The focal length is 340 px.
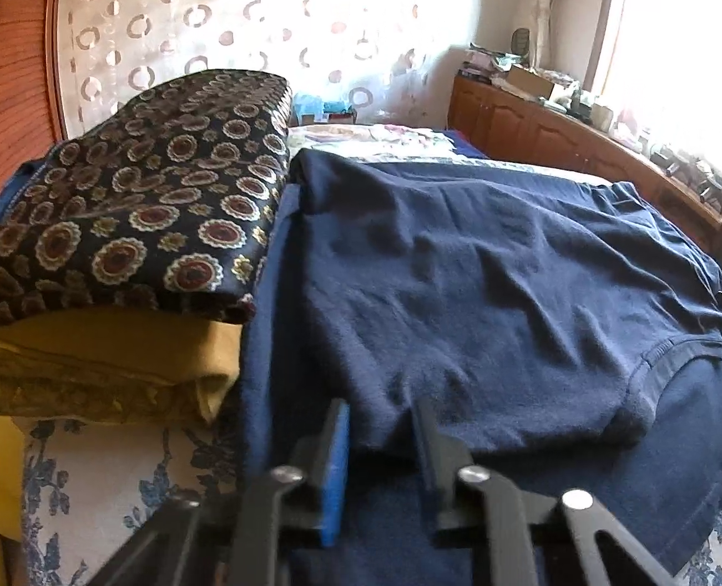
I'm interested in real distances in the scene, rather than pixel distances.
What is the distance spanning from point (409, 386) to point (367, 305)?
0.045 meters

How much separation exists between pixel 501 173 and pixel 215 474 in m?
0.347

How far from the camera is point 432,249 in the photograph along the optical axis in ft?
0.606

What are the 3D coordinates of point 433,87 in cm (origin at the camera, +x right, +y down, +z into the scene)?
(44.6, -136.4, 191.5)

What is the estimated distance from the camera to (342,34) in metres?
1.535

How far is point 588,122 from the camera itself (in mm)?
1335

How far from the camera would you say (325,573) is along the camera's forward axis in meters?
0.082

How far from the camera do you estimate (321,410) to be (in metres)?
0.122

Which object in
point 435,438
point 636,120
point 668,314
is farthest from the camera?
point 636,120

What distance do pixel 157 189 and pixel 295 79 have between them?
77.54 inches

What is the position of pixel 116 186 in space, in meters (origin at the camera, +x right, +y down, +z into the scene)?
(-0.112, -0.051, 0.121)

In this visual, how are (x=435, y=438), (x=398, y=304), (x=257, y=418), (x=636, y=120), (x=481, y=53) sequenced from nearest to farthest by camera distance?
(x=435, y=438) < (x=257, y=418) < (x=398, y=304) < (x=636, y=120) < (x=481, y=53)

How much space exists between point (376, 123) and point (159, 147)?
2.091m

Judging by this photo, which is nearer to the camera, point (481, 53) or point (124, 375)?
point (124, 375)

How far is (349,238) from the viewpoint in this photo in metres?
0.193

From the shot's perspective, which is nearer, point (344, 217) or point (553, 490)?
point (553, 490)

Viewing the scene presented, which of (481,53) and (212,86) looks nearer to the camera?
(212,86)

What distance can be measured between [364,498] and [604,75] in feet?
7.514

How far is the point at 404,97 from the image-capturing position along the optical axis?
6.229 feet

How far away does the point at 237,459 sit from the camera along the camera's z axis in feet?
0.353

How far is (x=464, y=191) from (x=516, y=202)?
0.139 ft

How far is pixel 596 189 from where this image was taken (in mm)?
343

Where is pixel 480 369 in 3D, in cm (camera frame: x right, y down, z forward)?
(5.1, 3.3, 13.8)
